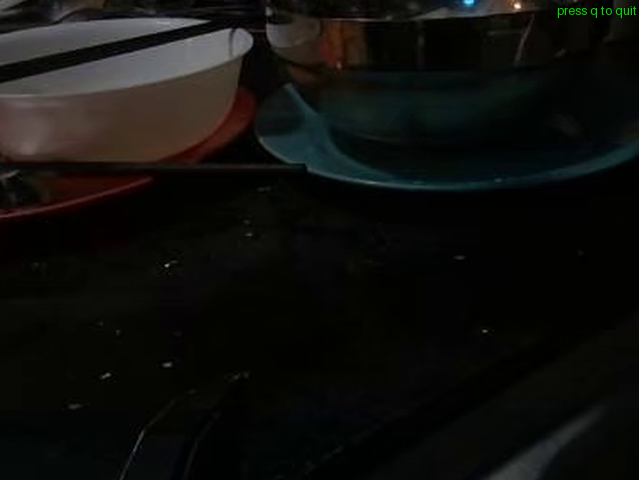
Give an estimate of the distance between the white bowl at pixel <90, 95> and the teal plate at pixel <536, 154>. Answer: About 0.205 m.
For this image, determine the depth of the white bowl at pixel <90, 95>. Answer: About 0.317 m.
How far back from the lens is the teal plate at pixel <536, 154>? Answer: About 0.321 m.
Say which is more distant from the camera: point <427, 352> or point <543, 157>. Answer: Point <543, 157>.
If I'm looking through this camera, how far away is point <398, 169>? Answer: About 0.321 m.
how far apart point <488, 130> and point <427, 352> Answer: About 0.143 m.
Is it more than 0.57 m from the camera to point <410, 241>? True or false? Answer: False.
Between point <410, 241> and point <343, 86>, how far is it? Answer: About 0.086 m.
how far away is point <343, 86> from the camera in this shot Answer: About 0.322 m.
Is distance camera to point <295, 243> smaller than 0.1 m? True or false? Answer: False.
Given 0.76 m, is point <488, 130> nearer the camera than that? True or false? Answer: True.
